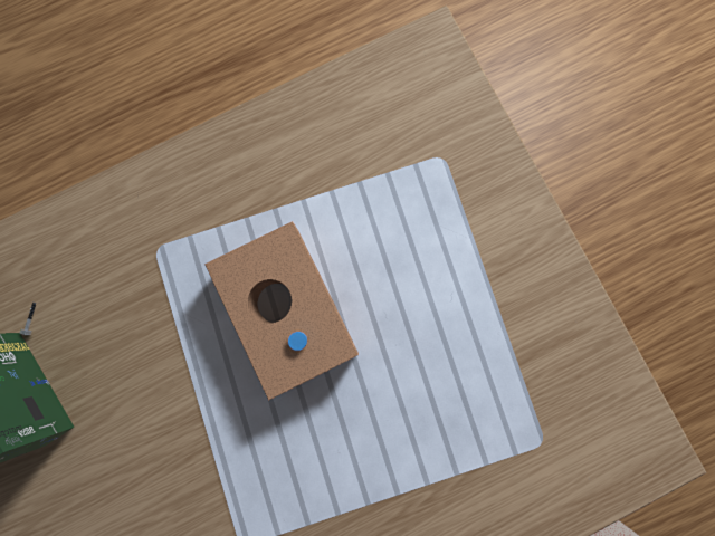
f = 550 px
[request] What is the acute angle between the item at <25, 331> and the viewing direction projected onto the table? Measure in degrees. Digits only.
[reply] 16
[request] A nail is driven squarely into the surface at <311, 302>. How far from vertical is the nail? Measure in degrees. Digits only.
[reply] 0
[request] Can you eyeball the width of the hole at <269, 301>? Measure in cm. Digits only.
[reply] 4
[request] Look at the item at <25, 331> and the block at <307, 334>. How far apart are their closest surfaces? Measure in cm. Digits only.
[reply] 17
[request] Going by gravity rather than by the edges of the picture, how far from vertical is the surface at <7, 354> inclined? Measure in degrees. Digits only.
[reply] 0
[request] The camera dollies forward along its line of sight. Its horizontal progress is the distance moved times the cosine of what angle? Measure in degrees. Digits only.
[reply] 84
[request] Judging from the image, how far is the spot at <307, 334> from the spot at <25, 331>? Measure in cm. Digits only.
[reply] 27
